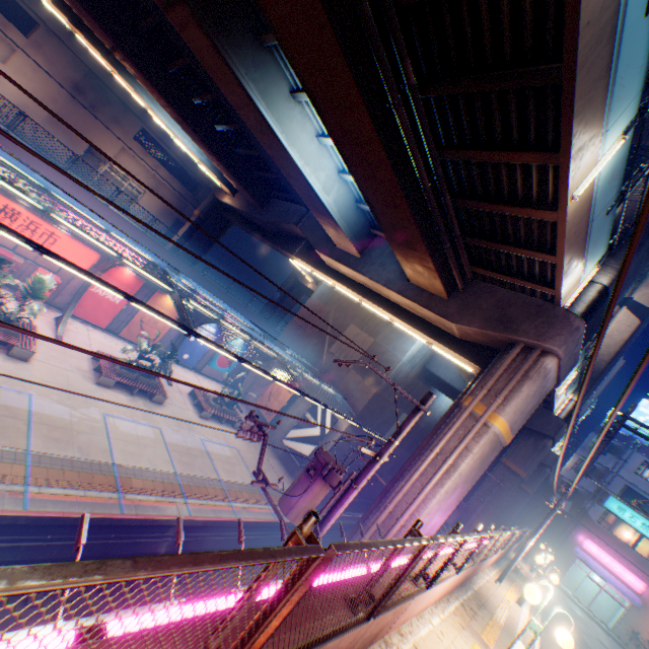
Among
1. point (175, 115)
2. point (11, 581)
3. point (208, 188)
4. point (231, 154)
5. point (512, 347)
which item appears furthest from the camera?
point (208, 188)

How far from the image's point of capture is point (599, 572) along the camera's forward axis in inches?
1146

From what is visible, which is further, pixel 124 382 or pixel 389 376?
pixel 389 376

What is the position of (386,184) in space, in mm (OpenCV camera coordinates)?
(1781, -4010, 9266)

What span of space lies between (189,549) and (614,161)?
19.7 m

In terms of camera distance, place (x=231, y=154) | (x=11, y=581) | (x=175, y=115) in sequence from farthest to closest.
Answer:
(x=231, y=154), (x=175, y=115), (x=11, y=581)

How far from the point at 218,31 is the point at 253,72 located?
4.31ft

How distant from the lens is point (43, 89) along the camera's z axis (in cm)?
2959

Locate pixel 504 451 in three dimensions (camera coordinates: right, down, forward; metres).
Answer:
(12.62, 8.92, 22.75)

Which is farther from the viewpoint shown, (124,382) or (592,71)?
(124,382)

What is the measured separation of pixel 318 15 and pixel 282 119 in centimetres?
586

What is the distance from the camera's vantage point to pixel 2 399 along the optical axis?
12.0 meters

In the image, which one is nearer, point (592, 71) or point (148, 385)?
point (592, 71)

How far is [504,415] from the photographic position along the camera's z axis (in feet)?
35.7

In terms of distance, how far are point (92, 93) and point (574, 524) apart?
62790 millimetres

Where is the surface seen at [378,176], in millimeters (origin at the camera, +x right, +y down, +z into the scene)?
(1548, -4209, 9258)

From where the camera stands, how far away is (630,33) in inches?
227

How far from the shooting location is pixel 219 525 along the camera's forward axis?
49.8 feet

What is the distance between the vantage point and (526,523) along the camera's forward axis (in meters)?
35.1

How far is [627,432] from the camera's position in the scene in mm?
34062

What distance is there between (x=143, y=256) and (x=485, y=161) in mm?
14742

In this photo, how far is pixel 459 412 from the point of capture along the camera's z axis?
11.6 metres

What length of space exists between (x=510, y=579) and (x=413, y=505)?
1167 cm
